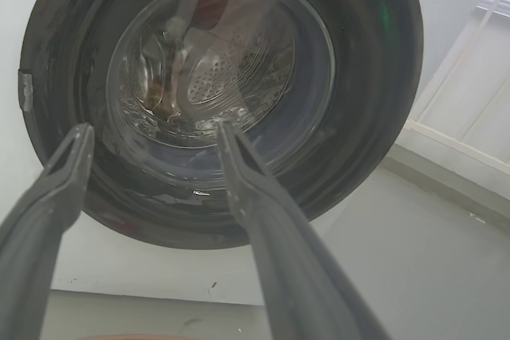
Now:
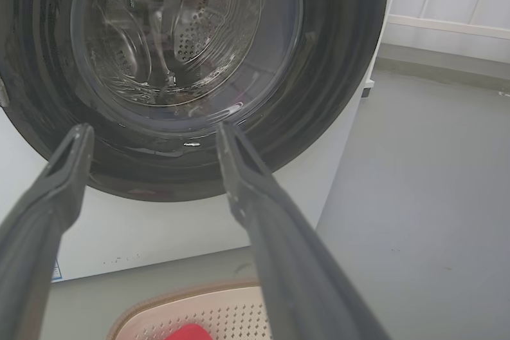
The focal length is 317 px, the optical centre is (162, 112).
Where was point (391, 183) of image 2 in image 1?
[353, 274]
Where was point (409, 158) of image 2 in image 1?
[376, 255]
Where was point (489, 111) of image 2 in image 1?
[458, 229]
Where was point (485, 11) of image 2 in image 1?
[477, 134]
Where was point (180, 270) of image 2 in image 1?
[133, 306]
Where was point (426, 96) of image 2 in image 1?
[404, 197]
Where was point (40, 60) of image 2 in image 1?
[73, 78]
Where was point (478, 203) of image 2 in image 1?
[428, 318]
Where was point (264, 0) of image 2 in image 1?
[293, 82]
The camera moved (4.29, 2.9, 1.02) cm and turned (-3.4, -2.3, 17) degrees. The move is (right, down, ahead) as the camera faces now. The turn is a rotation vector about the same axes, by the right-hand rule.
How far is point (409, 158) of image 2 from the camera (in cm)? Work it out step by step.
Same point in image 1: (376, 255)
Lens distortion: too large to triangulate
Depth ~ 94.0 cm
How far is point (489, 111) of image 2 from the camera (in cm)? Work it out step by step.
Same point in image 1: (458, 229)
Lens distortion: too large to triangulate
Depth ~ 116.0 cm
